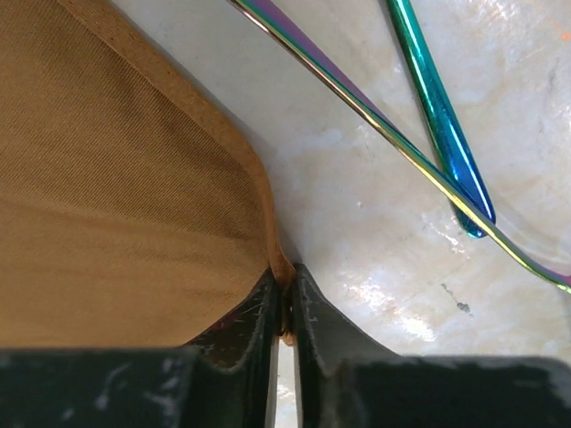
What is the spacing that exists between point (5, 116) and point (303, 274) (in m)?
0.10

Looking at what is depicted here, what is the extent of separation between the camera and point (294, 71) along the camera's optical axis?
0.347 feet

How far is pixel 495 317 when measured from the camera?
0.16 meters

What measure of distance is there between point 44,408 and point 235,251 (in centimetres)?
11.0

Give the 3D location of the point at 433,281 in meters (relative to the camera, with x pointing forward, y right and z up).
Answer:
(0.152, 0.058, -0.026)

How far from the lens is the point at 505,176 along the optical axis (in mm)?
123

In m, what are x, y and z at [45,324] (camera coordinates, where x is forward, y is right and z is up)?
(0.167, -0.101, -0.046)

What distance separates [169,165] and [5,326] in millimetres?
114

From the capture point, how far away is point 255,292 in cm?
11.1

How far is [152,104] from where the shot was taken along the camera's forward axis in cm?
10.9

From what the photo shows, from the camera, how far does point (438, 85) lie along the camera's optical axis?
0.10 m

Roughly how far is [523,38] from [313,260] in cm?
9.3

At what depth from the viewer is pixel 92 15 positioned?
97 millimetres

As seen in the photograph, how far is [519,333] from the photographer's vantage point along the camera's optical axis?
170 mm

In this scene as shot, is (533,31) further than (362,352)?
Yes

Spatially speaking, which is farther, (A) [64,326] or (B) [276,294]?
(A) [64,326]

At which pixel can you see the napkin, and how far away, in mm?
[46,159], 119 mm

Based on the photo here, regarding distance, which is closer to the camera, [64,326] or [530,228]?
[530,228]
